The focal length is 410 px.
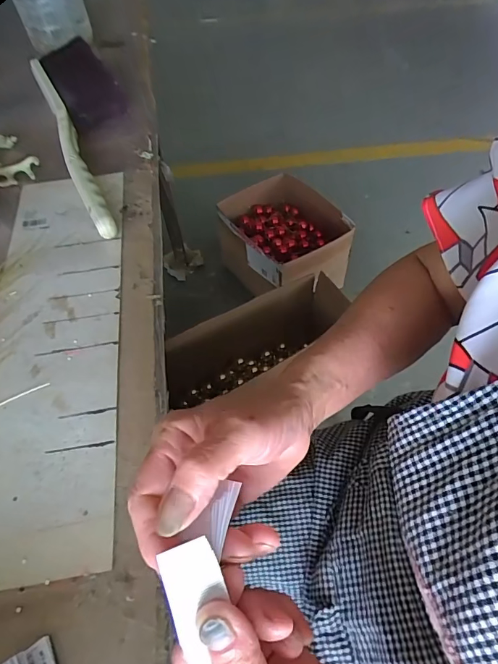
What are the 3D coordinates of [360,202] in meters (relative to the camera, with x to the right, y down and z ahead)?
(0.416, -0.487, 1.539)

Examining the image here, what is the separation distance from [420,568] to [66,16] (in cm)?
85.1

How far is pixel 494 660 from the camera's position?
0.159m

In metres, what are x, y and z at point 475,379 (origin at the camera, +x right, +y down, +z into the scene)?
(0.116, 0.024, 0.210)

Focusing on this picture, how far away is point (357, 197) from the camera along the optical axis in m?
1.551

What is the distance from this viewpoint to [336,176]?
1605 millimetres

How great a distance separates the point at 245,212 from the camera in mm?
1262

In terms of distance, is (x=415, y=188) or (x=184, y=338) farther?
(x=415, y=188)

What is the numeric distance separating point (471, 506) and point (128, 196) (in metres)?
0.425

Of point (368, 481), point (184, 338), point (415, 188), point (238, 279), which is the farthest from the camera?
point (415, 188)

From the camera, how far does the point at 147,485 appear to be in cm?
19.5

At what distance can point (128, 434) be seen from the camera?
0.978ft

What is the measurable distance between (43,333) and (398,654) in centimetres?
35.6

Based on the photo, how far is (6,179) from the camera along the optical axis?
1.533 ft

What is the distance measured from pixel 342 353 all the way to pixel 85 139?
0.433 meters

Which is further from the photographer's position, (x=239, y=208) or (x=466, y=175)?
(x=466, y=175)

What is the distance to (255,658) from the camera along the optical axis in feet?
0.538

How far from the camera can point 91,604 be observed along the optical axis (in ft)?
0.781

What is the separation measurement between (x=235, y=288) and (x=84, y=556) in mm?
1111

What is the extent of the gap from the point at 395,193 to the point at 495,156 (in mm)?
1429

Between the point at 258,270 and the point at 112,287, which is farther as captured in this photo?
the point at 258,270

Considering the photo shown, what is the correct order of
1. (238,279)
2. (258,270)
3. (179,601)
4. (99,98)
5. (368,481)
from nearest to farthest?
(179,601), (368,481), (99,98), (258,270), (238,279)

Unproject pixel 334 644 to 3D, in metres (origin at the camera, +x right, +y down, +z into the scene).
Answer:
(0.062, 0.228, 0.299)
